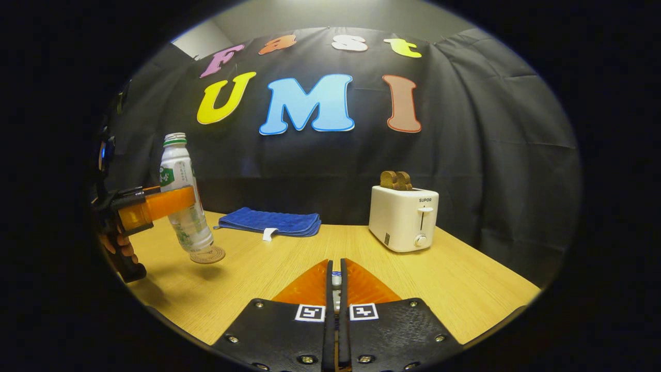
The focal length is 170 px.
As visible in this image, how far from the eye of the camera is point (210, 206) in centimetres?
62.6

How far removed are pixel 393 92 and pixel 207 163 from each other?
33.99 inches

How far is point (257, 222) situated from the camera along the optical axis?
490mm

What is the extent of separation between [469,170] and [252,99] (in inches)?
36.68

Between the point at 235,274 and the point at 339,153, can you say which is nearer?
the point at 235,274

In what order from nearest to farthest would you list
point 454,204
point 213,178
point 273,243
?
point 273,243 → point 454,204 → point 213,178

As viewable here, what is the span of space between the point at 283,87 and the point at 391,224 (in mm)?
688

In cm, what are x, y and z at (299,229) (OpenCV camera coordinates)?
(-9.7, 13.2, 47.2)

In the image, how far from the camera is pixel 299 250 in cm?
36.7

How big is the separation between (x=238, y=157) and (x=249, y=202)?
0.681 ft

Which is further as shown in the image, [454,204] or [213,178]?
[213,178]

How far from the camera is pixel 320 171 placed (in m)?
0.57

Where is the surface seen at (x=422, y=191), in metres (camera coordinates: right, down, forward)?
(0.218, 0.005, 0.351)

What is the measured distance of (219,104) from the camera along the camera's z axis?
509mm

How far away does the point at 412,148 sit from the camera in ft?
1.82

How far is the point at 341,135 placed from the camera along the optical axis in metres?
0.55

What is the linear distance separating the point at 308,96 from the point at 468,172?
2.313 ft

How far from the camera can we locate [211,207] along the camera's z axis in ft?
2.06

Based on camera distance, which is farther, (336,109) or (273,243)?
(336,109)

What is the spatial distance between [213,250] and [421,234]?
1.623ft

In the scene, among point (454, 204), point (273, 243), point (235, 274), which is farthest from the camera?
point (454, 204)

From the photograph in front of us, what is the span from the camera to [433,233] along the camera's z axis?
1.122 feet

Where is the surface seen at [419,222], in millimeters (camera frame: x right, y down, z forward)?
(197, 82, 327)
